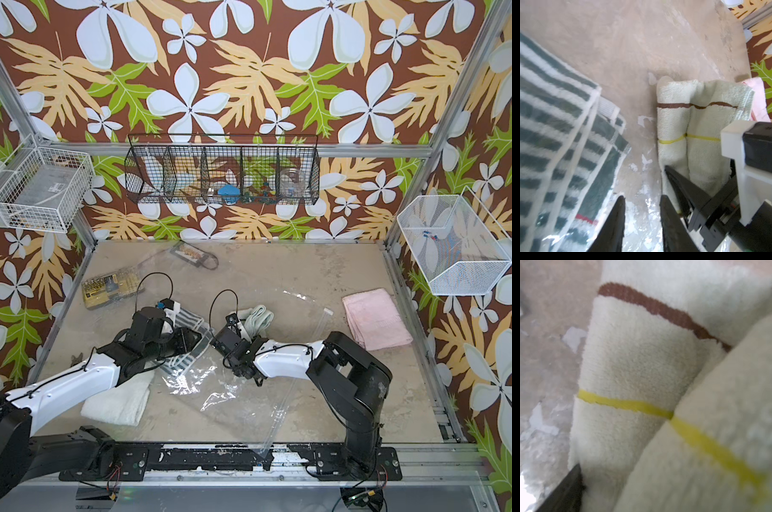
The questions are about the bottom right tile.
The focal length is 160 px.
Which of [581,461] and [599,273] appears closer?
[581,461]

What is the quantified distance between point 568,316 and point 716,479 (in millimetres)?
105

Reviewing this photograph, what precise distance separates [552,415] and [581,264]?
0.09 m

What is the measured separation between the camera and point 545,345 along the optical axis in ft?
0.29

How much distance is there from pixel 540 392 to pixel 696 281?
10.9 cm

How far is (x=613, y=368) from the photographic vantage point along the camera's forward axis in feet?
0.27

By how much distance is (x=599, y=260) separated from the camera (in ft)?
0.34

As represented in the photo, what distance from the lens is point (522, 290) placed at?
8.7 cm

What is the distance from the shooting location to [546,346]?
0.09m

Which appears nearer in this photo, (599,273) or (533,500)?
(533,500)

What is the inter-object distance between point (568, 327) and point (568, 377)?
0.03 m

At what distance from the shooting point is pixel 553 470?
8.4cm

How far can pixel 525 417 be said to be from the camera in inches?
3.27

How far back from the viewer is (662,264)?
0.293 ft

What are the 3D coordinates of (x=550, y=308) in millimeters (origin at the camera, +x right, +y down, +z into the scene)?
(-57, -43, 91)

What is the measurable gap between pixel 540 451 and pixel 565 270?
0.334 feet

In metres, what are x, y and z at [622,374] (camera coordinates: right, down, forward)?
(-0.012, -0.006, 0.082)

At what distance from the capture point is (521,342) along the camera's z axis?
0.280 ft

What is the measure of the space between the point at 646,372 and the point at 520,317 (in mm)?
78

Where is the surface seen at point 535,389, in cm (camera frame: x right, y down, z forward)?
(-6.3, 0.2, 8.6)
